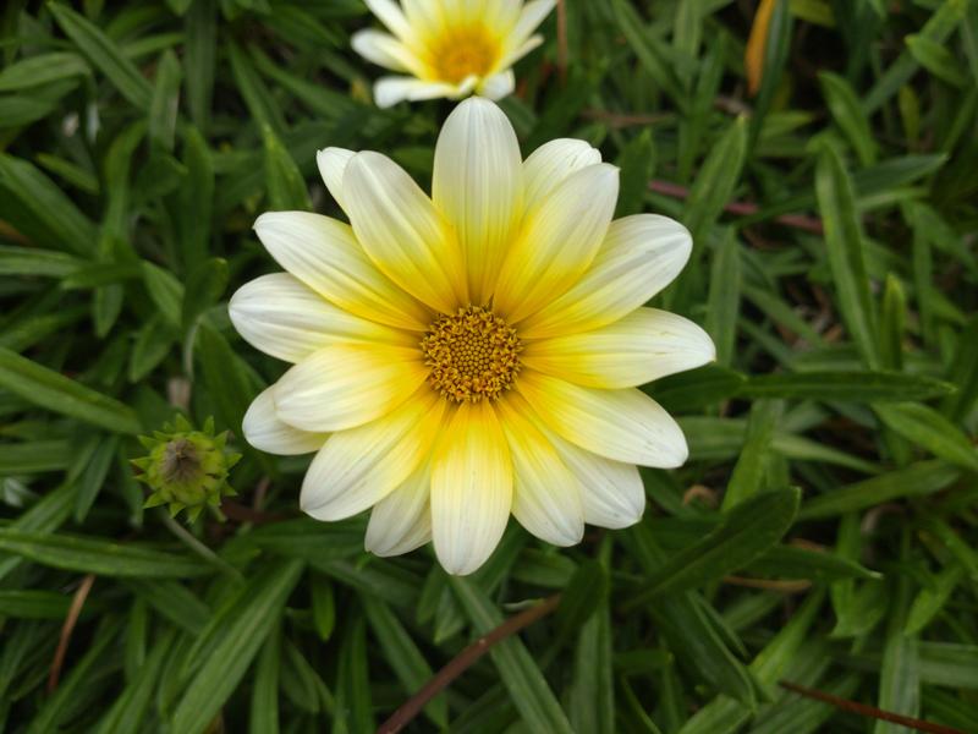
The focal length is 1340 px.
object length the yellow petal near (478, 187) = 0.032 metres
the yellow disc floret near (471, 355)_width = 0.017 metres
the leaf near (845, 251) range from camera = 0.284 metres
width (the leaf near (845, 251)) = 0.008 metres
distance from camera to the green flower bud near (186, 467) = 0.212 metres
